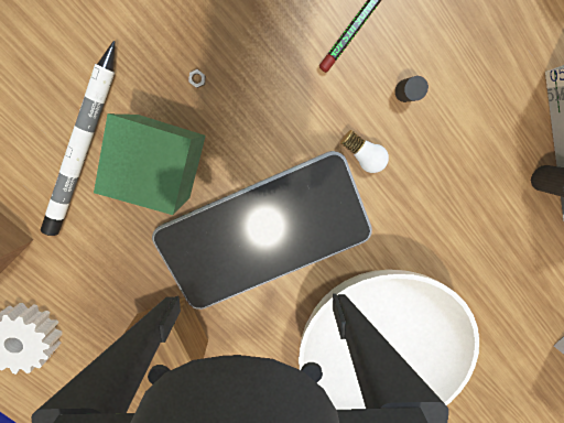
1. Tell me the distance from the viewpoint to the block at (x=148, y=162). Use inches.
7.4
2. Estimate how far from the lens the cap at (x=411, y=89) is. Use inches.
8.3
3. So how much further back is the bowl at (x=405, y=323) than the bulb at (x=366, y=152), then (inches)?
2.0
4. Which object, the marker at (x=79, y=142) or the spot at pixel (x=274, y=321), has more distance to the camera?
spot at pixel (x=274, y=321)
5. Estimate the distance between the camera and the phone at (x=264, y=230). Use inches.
9.5
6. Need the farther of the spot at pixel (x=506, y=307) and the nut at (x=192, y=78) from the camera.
spot at pixel (x=506, y=307)
